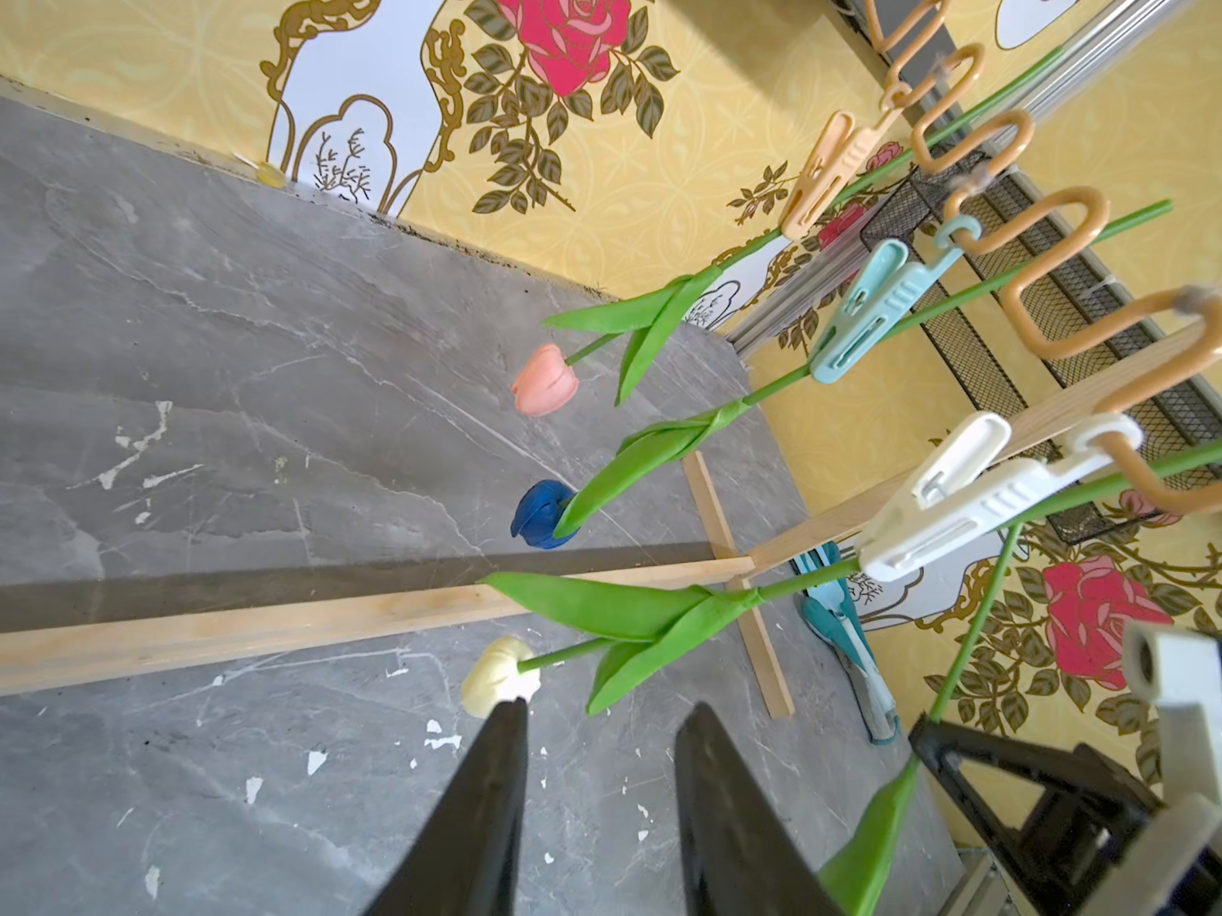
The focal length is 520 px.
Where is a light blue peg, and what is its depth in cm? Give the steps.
Location: (869, 310)
Endpoints: (862, 269), (908, 313)
Apparent size = √((908 − 862)² + (313 − 269)²) = 64 px
True size ≈ 2.4 cm
Depth = focal length × true size / apparent size = 520 × 2.4 / 64 = 19.5 cm
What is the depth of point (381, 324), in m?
0.451
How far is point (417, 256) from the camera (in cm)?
51.8
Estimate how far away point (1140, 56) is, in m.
0.595
